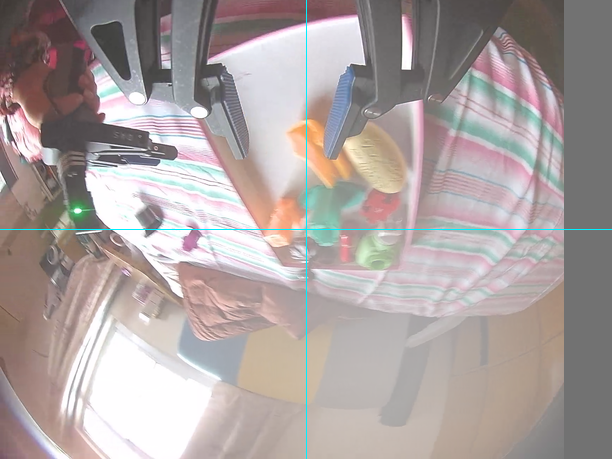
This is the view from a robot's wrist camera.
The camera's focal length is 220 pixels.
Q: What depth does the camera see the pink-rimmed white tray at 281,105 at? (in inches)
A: 7 inches
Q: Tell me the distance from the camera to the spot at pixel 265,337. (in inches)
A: 35 inches
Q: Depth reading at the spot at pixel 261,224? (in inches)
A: 11 inches
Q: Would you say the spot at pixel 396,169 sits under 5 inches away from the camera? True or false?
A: false
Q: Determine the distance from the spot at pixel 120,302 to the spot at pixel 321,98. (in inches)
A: 78 inches
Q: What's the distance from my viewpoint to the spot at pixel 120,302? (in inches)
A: 50 inches
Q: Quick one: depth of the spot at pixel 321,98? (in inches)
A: 7 inches
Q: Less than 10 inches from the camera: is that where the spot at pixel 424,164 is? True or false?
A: true
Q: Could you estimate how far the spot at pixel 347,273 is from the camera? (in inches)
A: 14 inches
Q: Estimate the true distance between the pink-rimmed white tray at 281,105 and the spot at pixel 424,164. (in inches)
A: 6 inches
